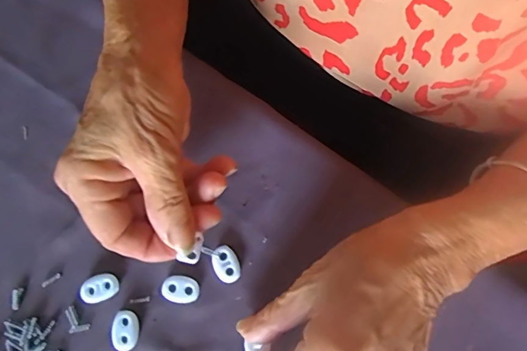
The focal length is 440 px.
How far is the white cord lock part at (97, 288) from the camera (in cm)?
27.6
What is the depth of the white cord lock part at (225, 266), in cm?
28.1
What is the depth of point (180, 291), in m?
0.274
